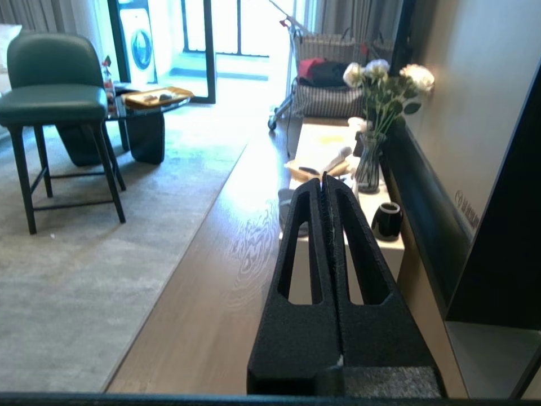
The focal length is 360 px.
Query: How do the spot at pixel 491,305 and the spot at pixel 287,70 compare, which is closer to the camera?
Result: Pretty sure it's the spot at pixel 491,305.
